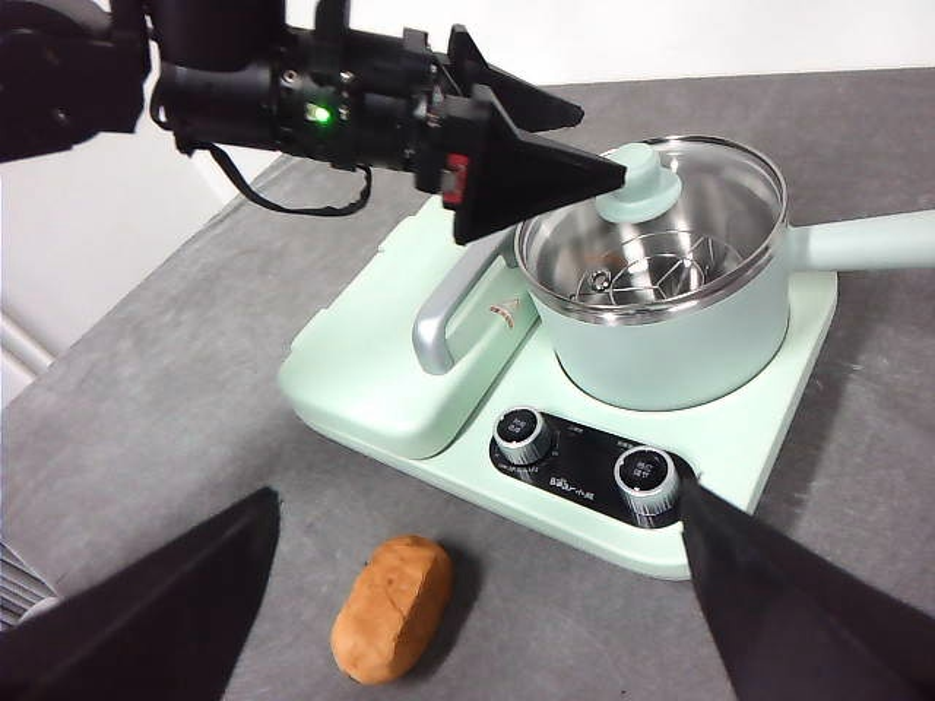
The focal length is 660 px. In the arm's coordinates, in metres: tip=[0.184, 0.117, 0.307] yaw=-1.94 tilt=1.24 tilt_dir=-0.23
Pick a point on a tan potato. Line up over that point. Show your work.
Tan potato: pixel (387, 619)
Going straight down, the gripper lands: below the image
Offset right in the image: about -0.150 m
Offset up in the image: about 0.109 m
Image right, in the arm's axes = (cos(yaw), sin(yaw)) = (cos(-1.94), sin(-1.94)) = (-0.361, -0.933)
Image up, in the arm's axes = (-sin(yaw), cos(yaw)) = (0.933, -0.361)
Move = offset right * image right + offset up * image up = -0.150 * (-0.361, -0.933) + 0.109 * (0.933, -0.361) = (0.156, 0.101) m
Goal = tip + move = (0.184, 0.117) + (0.156, 0.101) = (0.340, 0.218) m
Distance to move = sqrt(0.156^2 + 0.101^2) = 0.186 m
Already lined up (within 0.02 m)? 0.186 >= 0.02, so no
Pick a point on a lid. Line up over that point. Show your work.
Lid: pixel (653, 251)
Going straight down, the gripper lands: below the image
Offset right in the image: about 0.052 m
Offset up in the image: about 0.255 m
Image right, in the arm's axes = (cos(yaw), sin(yaw)) = (cos(-1.94), sin(-1.94)) = (-0.361, -0.933)
Image up, in the arm's axes = (-sin(yaw), cos(yaw)) = (0.933, -0.361)
Move = offset right * image right + offset up * image up = 0.052 * (-0.361, -0.933) + 0.255 * (0.933, -0.361) = (0.219, -0.141) m
Goal = tip + move = (0.184, 0.117) + (0.219, -0.141) = (0.403, -0.024) m
Distance to move = sqrt(0.219^2 + (-0.141)^2) = 0.260 m
Already lined up (within 0.02 m)? 0.260 >= 0.02, so no
